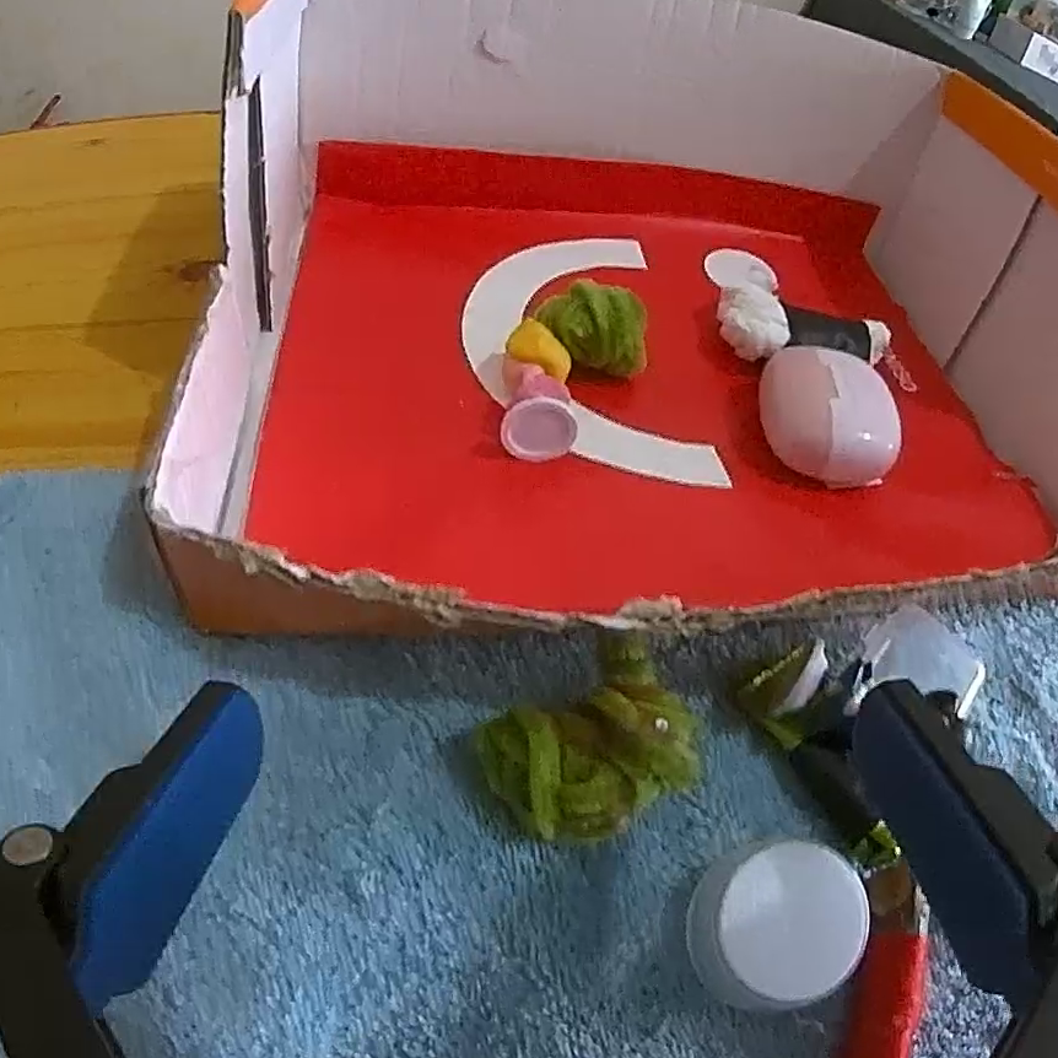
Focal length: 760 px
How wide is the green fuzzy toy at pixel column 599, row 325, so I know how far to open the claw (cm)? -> It measures about 3.4 centimetres.
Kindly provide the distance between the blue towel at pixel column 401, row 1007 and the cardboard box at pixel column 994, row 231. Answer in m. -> Estimated: 0.322 metres.
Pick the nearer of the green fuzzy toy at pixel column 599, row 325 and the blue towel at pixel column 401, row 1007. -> The blue towel sits closer.
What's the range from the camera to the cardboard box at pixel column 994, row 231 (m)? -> It's about 0.258 metres away.
